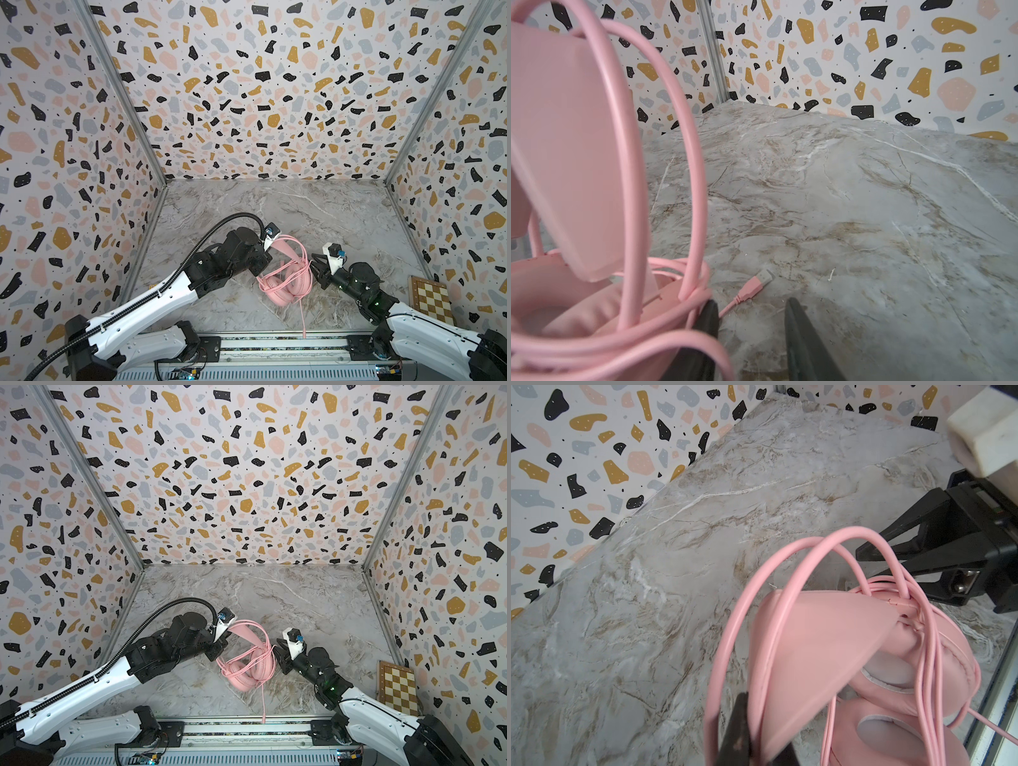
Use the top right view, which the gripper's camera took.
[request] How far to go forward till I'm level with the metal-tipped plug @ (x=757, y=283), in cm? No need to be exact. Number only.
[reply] 12
